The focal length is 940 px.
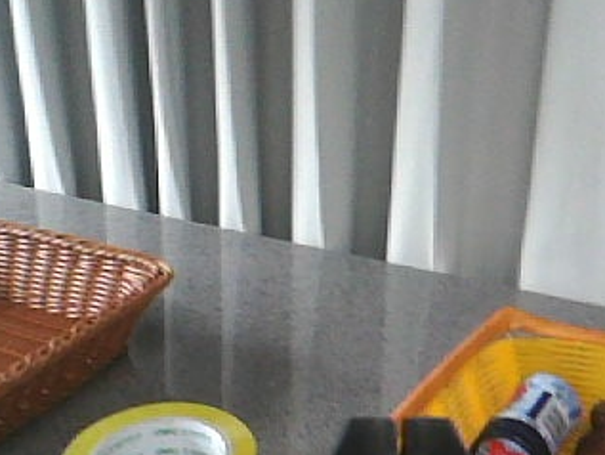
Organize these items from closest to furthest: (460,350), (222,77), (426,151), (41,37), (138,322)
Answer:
(460,350) → (138,322) → (426,151) → (222,77) → (41,37)

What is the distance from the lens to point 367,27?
894 millimetres

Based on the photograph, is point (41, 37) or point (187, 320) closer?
point (187, 320)

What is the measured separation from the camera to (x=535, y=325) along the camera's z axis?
673mm

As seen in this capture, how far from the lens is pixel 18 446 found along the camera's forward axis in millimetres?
652

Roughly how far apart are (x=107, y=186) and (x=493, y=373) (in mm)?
573

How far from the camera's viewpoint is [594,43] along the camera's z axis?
2.547 feet

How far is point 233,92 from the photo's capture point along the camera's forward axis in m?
0.951

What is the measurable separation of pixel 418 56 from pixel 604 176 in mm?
197

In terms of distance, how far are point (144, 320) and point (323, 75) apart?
11.17 inches

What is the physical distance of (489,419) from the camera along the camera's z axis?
2.060ft

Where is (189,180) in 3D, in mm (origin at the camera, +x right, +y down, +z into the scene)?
(-121, -50, 1041)

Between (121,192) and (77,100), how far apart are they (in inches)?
4.45

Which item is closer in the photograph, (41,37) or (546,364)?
(546,364)

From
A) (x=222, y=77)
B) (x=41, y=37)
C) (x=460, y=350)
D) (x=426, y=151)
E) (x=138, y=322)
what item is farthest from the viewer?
(x=41, y=37)

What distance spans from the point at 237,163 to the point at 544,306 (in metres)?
0.347

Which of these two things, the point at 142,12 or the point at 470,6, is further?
the point at 142,12

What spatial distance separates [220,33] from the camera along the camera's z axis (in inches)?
36.63

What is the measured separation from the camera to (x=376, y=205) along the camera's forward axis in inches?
37.42

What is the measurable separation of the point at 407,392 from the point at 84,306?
0.902 ft

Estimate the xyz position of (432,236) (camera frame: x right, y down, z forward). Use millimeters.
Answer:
(126, 8, 907)

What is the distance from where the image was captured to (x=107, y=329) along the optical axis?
2.321 feet

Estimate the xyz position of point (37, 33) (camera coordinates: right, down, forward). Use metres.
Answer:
(-0.277, -0.203, 1.036)
